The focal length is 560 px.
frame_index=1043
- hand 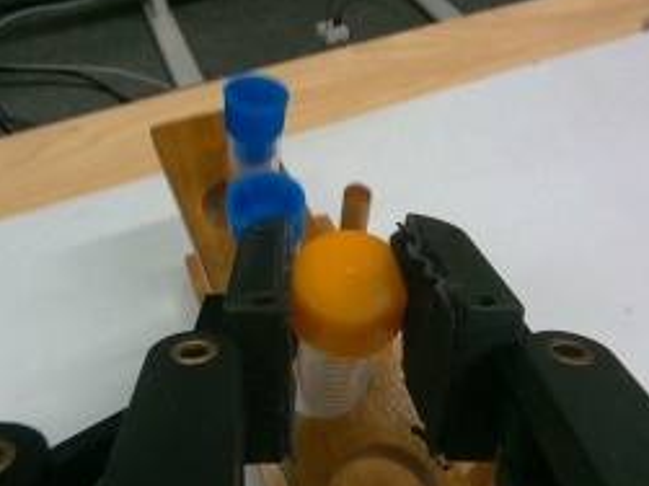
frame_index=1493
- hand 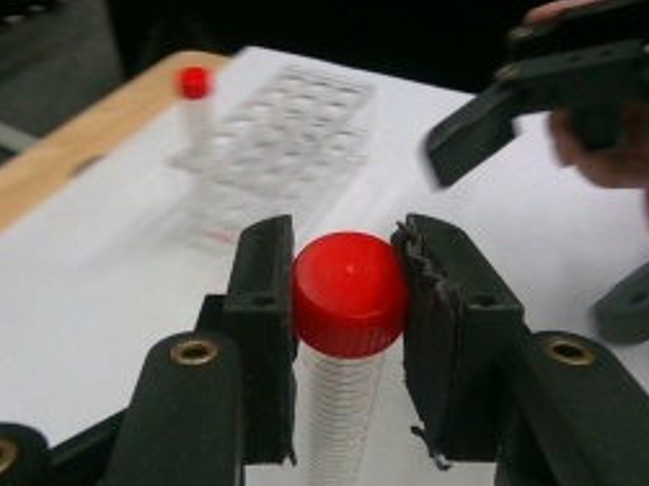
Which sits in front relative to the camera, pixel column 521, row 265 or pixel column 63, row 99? pixel column 521, row 265
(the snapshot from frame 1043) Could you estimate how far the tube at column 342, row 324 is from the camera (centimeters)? 8.9
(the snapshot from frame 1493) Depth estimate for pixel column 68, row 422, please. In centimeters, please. 29.9
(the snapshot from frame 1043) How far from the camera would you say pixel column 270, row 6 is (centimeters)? 164.3
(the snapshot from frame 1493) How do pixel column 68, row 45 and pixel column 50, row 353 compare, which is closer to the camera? pixel column 50, row 353
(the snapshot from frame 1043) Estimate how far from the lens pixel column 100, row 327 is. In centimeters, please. 23.7
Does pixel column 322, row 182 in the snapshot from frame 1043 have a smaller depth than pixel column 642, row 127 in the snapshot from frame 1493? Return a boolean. False
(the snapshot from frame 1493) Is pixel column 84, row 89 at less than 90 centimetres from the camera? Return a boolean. False
